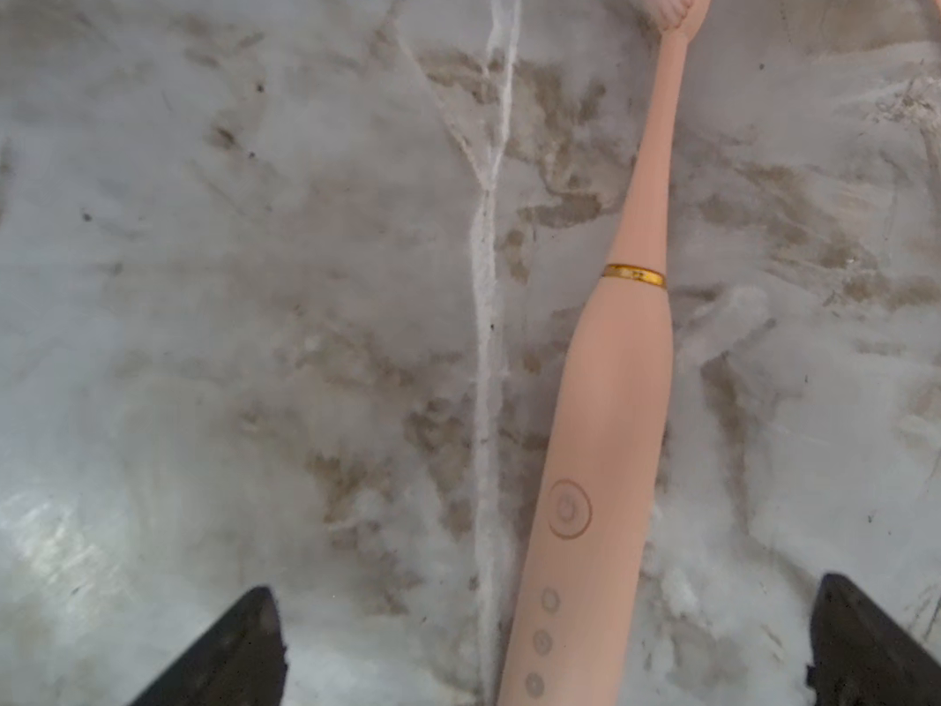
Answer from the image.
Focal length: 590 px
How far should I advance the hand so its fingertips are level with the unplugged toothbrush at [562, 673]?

Approximately 0.9 cm

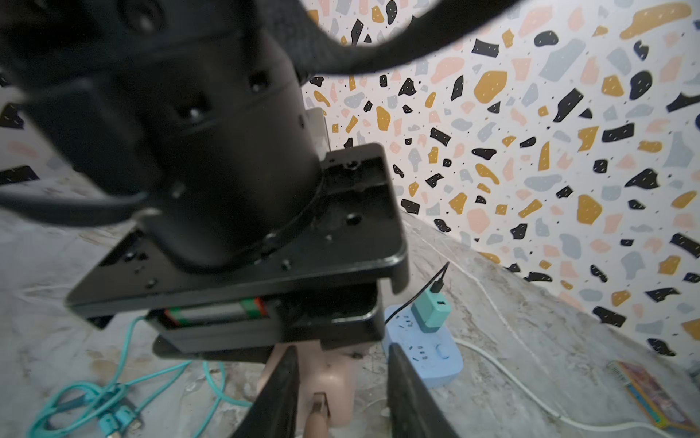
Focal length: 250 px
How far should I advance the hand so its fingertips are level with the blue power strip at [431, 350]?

Approximately 15.1 cm

